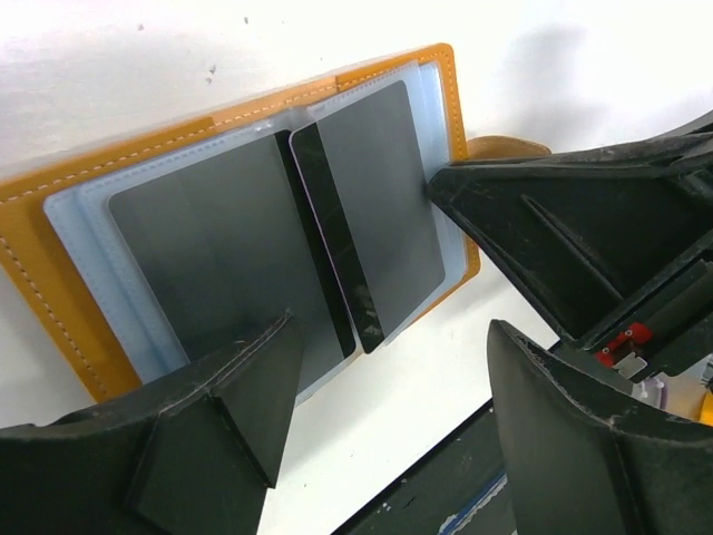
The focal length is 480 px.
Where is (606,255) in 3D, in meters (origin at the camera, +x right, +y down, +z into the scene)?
(0.083, -0.004, 0.151)

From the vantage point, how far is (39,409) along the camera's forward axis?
0.130m

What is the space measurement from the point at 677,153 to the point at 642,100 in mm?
214

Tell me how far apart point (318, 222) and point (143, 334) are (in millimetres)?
58

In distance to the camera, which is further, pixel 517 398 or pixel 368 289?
pixel 368 289

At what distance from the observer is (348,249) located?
0.165m

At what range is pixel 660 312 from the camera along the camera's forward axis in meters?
0.140

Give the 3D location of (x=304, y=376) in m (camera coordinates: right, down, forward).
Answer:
(-0.017, 0.037, 0.168)

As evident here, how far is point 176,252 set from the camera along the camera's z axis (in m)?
0.132

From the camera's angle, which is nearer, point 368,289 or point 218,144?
point 218,144

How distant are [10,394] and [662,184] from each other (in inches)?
7.34

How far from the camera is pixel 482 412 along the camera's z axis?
279 mm

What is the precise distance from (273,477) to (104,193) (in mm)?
79

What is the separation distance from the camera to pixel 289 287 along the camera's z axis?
0.156 m

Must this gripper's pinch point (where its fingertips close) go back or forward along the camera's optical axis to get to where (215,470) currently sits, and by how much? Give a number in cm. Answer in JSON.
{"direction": "back", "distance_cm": 6.0}

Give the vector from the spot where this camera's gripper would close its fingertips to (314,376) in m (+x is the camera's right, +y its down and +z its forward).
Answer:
(-0.026, 0.020, 0.022)

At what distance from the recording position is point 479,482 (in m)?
0.290

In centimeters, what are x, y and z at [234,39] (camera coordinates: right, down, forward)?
(-3.3, -6.2, 13.7)

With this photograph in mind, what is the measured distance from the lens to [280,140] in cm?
14.4

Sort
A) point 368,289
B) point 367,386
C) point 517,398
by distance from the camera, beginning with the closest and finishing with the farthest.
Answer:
point 517,398, point 368,289, point 367,386

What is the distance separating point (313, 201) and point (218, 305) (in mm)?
42

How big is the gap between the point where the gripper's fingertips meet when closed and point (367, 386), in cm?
6.6

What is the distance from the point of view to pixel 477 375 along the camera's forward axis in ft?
0.852

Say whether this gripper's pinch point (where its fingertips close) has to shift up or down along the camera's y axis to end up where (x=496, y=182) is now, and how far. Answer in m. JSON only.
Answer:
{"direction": "up", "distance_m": 0.048}

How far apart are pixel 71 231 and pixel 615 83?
292 millimetres

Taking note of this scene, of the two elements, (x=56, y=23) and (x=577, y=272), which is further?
(x=577, y=272)

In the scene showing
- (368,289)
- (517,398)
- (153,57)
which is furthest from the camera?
(368,289)
